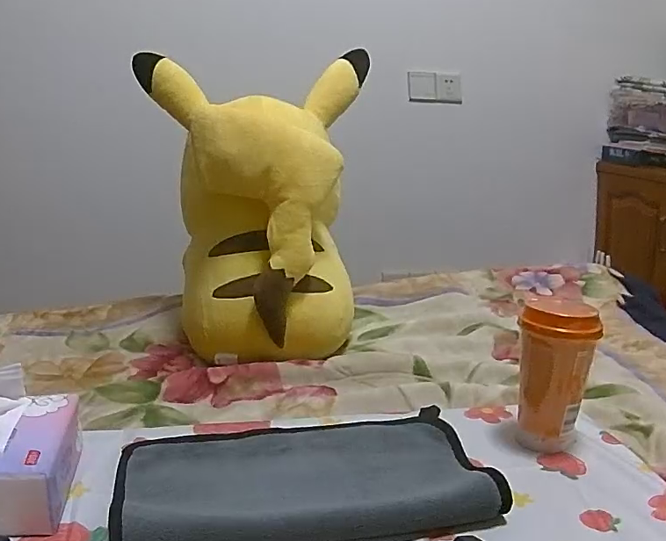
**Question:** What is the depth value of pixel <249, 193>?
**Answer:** 32.2 inches.

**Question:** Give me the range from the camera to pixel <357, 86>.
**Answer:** 39.2 inches.

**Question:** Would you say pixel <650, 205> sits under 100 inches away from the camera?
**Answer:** Yes.

